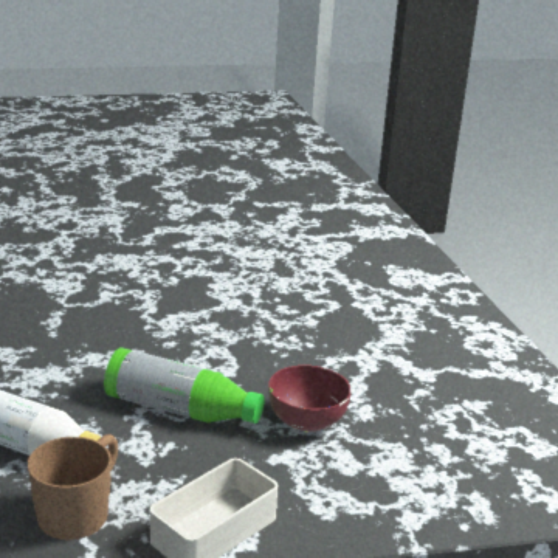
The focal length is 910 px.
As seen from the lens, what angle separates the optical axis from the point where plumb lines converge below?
about 64°
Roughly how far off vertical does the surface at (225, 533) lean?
about 0°
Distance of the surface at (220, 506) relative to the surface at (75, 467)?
about 138mm
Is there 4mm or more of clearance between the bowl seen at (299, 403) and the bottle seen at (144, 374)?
yes
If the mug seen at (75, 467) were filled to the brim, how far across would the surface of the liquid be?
about 68mm
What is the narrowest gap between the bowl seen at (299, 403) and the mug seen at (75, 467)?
about 170mm
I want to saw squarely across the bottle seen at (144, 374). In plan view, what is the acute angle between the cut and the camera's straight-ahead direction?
about 19°
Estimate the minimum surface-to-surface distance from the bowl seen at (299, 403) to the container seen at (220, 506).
about 92mm
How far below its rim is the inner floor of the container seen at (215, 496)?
about 34mm
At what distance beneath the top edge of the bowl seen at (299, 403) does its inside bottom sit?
about 41mm
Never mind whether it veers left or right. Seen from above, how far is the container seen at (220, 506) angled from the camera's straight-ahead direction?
about 41°
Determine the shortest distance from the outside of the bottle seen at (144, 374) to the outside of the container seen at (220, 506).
about 83mm
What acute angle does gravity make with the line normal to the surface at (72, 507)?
about 86°
